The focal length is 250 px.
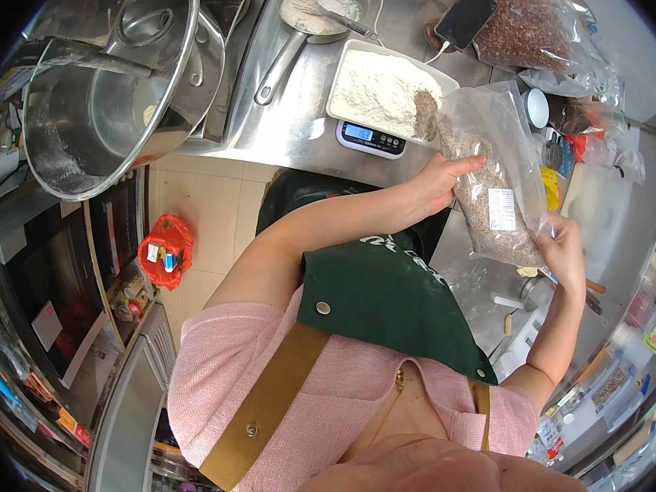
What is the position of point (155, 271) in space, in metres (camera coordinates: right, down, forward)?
(-0.966, 0.130, 1.156)

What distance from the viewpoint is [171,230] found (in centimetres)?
111.2

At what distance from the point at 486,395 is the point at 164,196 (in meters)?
1.559

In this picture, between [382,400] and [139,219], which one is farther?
[139,219]

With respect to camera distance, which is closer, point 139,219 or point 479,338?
point 479,338

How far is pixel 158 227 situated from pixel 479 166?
1354mm

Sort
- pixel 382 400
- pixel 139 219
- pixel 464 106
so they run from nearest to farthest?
pixel 382 400
pixel 464 106
pixel 139 219

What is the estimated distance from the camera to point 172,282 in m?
1.195

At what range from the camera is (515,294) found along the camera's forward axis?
83.1cm

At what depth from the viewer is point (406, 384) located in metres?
0.192

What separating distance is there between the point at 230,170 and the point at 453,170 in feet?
3.875

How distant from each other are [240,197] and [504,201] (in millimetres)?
1246

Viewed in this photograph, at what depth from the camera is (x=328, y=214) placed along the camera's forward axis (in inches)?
12.71

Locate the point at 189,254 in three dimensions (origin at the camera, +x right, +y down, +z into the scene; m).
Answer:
(-0.720, 0.037, 1.163)

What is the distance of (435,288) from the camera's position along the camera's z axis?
26.3cm

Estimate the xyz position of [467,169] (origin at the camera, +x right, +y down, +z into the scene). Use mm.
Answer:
(190, -106, 294)

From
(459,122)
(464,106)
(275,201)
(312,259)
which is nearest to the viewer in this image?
(312,259)

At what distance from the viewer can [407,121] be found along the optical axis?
36.3 centimetres

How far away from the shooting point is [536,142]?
477mm

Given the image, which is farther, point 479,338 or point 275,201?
point 479,338

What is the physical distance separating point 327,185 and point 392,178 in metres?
0.143

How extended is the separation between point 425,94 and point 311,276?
13.78 inches

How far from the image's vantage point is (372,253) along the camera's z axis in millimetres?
267
